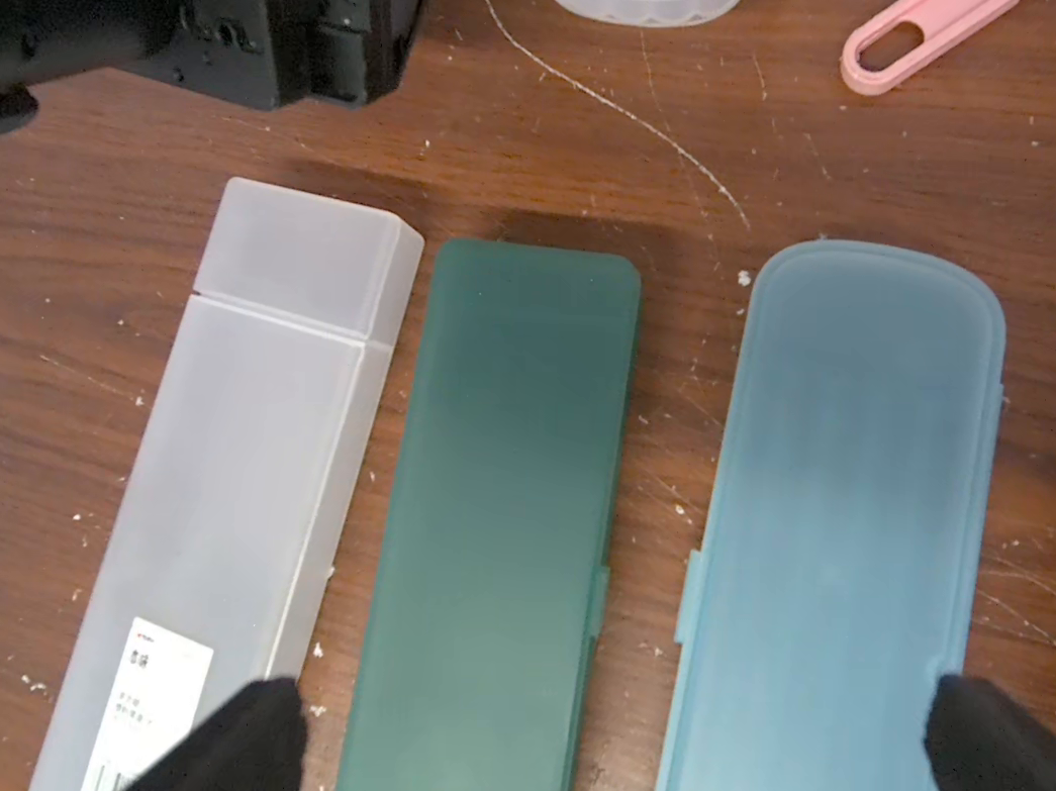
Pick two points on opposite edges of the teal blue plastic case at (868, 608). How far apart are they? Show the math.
Physical size ≈ 7.8 cm
Edges: (687, 580), (967, 624)
Apparent size = sqrt((967 - 687)^2 + (624 - 580)^2) = 283 px
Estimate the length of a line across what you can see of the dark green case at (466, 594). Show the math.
Physical size ≈ 7.3 cm
Edges: (377, 580), (601, 617)
Apparent size = sqrt((601 - 377)^2 + (617 - 580)^2) = 227 px
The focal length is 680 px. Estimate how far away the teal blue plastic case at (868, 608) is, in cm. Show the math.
Depth = focal length * physical size / apparent size = 680 * 7.8 / 283 = 18.7 cm
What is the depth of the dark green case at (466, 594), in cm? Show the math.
Depth = focal length * physical size / apparent size = 680 * 7.3 / 227 = 21.9 cm
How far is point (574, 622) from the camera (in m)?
0.205
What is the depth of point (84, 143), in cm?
30.9
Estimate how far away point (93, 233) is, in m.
0.298
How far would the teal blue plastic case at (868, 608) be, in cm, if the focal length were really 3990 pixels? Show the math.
Depth = focal length * physical size / apparent size = 3990 * 7.8 / 283 = 110.0 cm
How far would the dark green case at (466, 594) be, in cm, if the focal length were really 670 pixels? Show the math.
Depth = focal length * physical size / apparent size = 670 * 7.3 / 227 = 21.5 cm
